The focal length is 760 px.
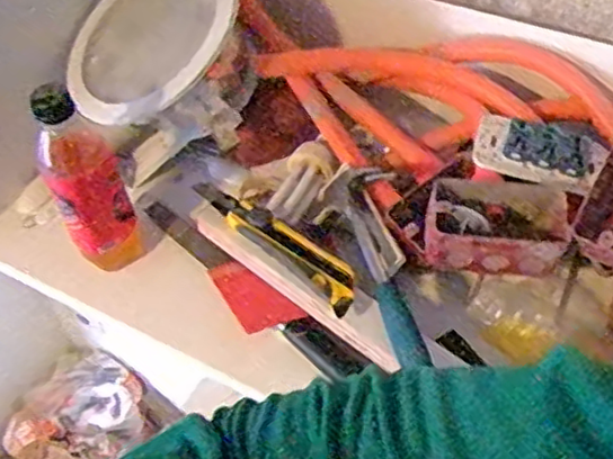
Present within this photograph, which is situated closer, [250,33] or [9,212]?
[250,33]

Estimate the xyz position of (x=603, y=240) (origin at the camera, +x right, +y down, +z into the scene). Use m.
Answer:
(0.213, 0.008, 0.543)

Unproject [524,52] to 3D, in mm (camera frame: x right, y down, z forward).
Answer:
(200, -162, 694)

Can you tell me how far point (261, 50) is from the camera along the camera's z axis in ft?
2.243

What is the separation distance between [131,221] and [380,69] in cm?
26.8

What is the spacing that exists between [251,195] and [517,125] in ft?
0.814

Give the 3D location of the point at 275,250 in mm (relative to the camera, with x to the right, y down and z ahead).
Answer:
(-26, 17, 629)

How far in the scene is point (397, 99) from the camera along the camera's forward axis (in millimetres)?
731

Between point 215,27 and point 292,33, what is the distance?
0.070 metres

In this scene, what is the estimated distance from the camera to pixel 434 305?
59.9 cm

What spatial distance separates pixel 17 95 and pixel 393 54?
34.1cm

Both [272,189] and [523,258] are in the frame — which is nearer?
[523,258]

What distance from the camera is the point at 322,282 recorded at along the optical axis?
1.944 ft

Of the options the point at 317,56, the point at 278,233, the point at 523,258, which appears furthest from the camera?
the point at 317,56

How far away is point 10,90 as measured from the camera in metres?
0.666

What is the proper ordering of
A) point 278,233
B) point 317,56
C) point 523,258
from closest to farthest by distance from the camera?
point 523,258 → point 278,233 → point 317,56

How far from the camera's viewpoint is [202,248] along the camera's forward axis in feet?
2.370

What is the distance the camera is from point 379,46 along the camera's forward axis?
70.1 centimetres

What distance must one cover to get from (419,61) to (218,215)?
0.239 meters

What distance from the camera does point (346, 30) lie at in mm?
688

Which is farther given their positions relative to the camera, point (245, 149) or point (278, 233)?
point (245, 149)

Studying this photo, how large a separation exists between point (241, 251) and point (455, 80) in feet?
0.869

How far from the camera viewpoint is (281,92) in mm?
702
